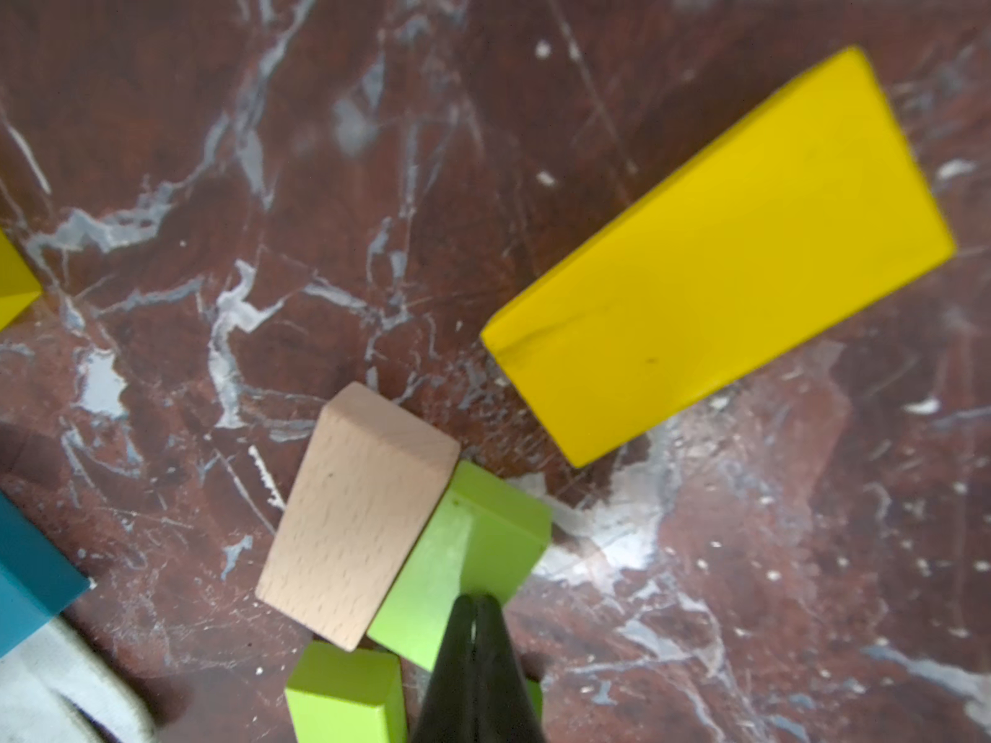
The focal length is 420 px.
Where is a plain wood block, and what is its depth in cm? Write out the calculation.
Pixel: (376, 468)
Edge pixels: (293, 484), (411, 549)
Span in pixels = sqrt((411 - 293)^2 + (549 - 484)^2) = 135 px
Real span ≈ 2.9 cm
Depth = focal length * real span / span in pixels = 420 * 2.9 / 135 = 9.0 cm
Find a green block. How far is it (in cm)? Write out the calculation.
Pixel: (484, 540)
Edge pixels: (414, 547), (508, 599)
Span in pixels = sqrt((508 - 414)^2 + (599 - 547)^2) = 107 px
Real span ≈ 2.4 cm
Depth = focal length * real span / span in pixels = 420 * 2.4 / 107 = 9.4 cm
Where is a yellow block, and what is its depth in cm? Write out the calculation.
Pixel: (793, 223)
Edge pixels: (664, 181), (768, 360)
Span in pixels = sqrt((768 - 664)^2 + (360 - 181)^2) = 207 px
Real span ≈ 3.0 cm
Depth = focal length * real span / span in pixels = 420 * 3.0 / 207 = 6.1 cm
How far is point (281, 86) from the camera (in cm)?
7.9
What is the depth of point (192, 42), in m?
0.080
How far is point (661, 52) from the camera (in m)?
0.067
